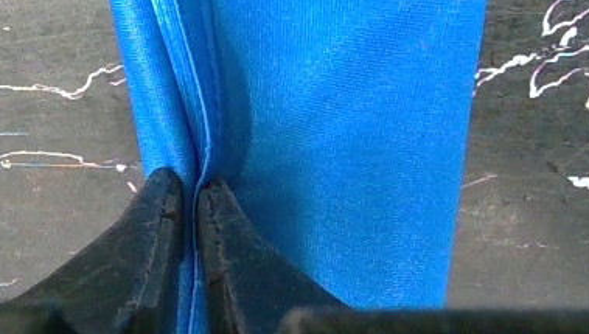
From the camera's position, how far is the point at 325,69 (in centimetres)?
12.8

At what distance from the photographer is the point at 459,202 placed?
156mm

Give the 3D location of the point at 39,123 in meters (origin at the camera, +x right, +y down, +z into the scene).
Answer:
(-0.059, -0.010, 0.149)

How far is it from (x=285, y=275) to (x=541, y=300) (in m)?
0.096

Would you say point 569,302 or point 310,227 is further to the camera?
point 569,302

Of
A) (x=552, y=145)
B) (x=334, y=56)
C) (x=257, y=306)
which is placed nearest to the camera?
(x=257, y=306)

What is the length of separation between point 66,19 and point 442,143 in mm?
82

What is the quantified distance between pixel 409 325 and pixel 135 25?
0.335 feet

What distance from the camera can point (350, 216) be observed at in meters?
0.139

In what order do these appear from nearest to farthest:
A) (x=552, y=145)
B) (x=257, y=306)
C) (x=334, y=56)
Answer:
1. (x=257, y=306)
2. (x=334, y=56)
3. (x=552, y=145)

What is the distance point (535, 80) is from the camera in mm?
142

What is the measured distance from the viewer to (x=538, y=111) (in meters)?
0.145

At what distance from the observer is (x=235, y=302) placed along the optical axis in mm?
79

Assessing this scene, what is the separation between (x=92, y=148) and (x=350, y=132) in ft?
0.198

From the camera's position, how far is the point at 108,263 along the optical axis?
0.091m

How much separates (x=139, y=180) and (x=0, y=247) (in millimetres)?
43

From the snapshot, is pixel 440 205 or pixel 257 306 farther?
pixel 440 205

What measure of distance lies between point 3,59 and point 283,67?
0.210 ft

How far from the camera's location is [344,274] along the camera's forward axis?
0.143 meters

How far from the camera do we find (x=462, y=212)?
0.515 feet

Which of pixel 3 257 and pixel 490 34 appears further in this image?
pixel 3 257

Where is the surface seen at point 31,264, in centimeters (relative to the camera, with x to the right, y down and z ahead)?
(-6.7, 2.5, 16.7)

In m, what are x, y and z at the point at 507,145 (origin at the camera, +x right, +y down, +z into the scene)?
(0.044, -0.005, 0.149)
